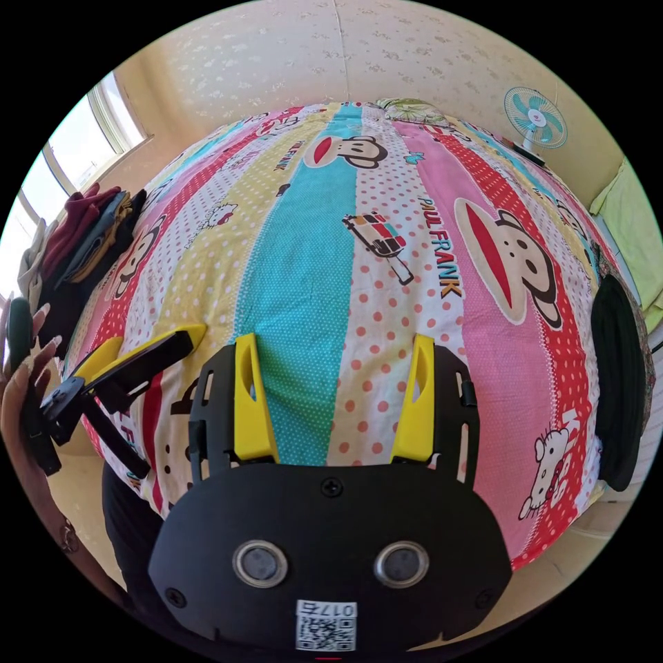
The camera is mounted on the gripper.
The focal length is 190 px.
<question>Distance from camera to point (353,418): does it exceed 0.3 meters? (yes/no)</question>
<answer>no</answer>
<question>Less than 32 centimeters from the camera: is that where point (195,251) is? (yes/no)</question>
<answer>yes</answer>
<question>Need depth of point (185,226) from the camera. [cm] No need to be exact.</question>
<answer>23 centimeters</answer>
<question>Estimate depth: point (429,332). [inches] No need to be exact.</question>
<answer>6 inches</answer>
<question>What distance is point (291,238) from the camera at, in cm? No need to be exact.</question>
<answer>20 centimeters</answer>
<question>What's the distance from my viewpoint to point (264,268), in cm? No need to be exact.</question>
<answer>19 centimeters</answer>
